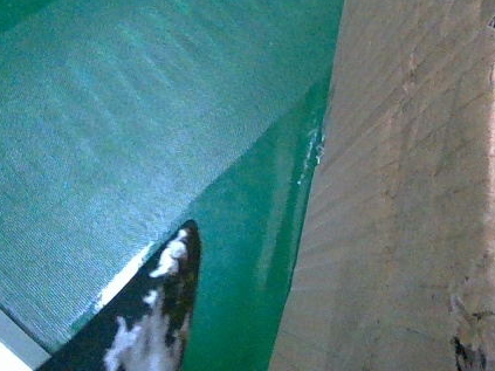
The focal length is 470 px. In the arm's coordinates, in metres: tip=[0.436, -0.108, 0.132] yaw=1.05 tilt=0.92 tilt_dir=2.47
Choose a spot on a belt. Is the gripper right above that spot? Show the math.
Belt: pixel (89, 71)
Where the gripper would land: (257, 284)
Error right in the picture ≈ -0.100 m
Error up in the picture ≈ 0.120 m
Picture right, in the arm's axes = (cos(yaw), sin(yaw)) = (cos(1.05), sin(1.05)) = (0.498, 0.867)
Picture up, in the arm's axes = (-sin(yaw), cos(yaw)) = (-0.867, 0.498)
Move = error right × picture right + error up × picture up = -0.100 × (0.498, 0.867) + 0.120 × (-0.867, 0.498) = (-0.154, -0.027) m
New position = tip + move = (0.436, -0.108) + (-0.154, -0.027) = (0.282, -0.135) m
Distance to move = √((-0.154)² + (-0.027)²) = 0.156 m
Lined up (within 0.02 m)? 0.156 ≥ 0.02, so no
